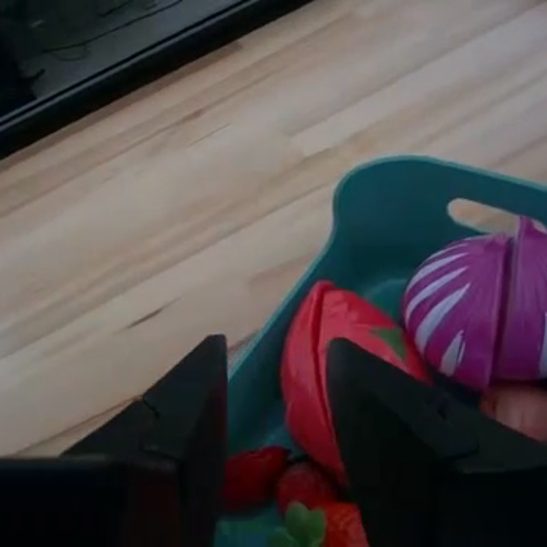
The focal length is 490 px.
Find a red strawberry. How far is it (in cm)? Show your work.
Pixel: (256, 465)
Edges: (256, 450), (256, 506)
Size in pixels = 506 - 450 = 56 px
Real size ~ 1.7 cm
Depth = focal length * real size / size in pixels = 490 * 1.7 / 56 = 14.9 cm
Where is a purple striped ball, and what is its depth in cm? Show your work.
Pixel: (503, 295)
Edges: (477, 236), (530, 380)
Size in pixels = sqrt((530 - 477)**2 + (380 - 236)**2) = 153 px
Real size ~ 4.4 cm
Depth = focal length * real size / size in pixels = 490 * 4.4 / 153 = 14.1 cm
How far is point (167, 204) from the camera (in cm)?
28.5
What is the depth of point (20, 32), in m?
2.76
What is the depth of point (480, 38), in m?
0.30
